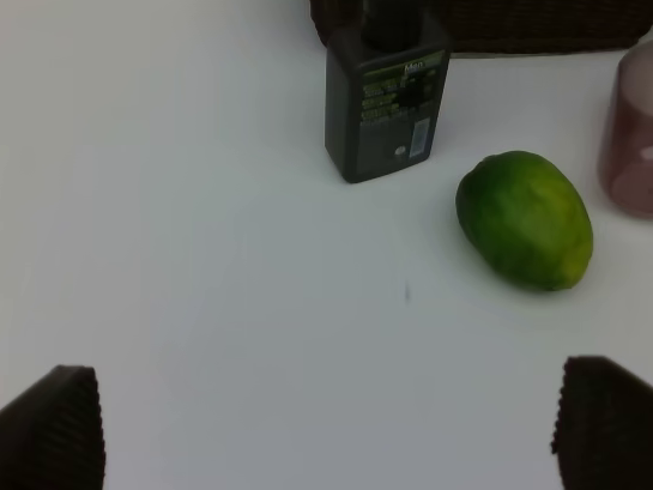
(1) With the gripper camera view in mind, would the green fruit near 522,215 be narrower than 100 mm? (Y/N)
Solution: Y
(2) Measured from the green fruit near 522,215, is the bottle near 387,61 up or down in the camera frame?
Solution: up
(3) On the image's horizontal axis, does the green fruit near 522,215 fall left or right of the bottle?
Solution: right
